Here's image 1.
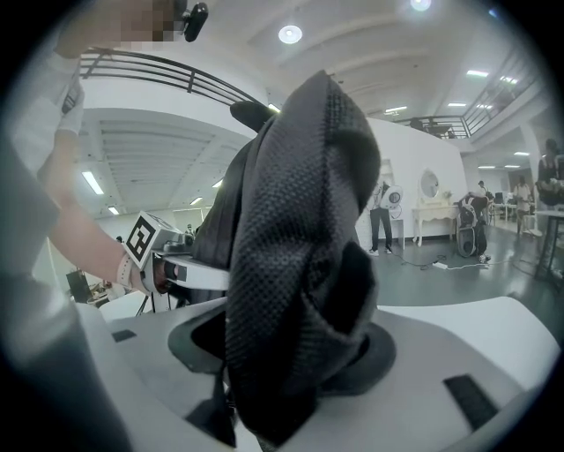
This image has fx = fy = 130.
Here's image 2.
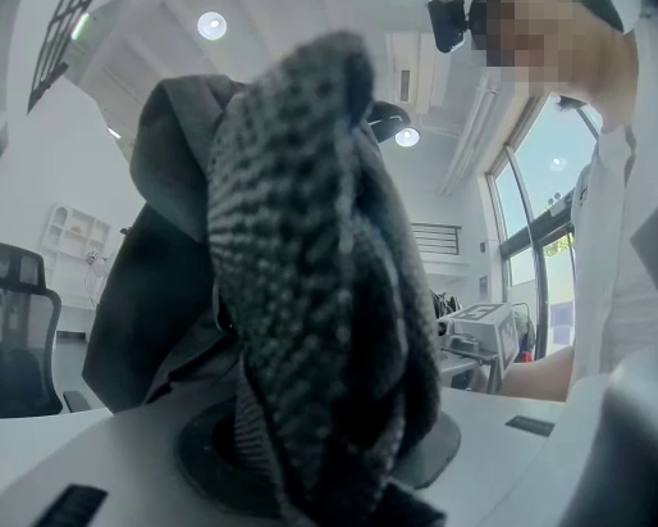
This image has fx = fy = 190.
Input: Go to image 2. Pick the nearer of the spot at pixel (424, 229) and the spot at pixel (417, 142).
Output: the spot at pixel (417, 142)
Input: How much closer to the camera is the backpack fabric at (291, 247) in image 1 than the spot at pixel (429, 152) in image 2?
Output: 3.63 meters
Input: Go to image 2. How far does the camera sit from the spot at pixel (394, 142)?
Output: 3.80 meters
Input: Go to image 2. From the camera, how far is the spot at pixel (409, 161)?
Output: 3.98 meters
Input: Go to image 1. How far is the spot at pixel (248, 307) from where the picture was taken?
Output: 0.07 meters
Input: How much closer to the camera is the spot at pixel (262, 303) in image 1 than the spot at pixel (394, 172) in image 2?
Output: 4.22 meters
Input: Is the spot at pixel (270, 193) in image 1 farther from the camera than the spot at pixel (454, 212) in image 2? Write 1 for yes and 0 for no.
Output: 0
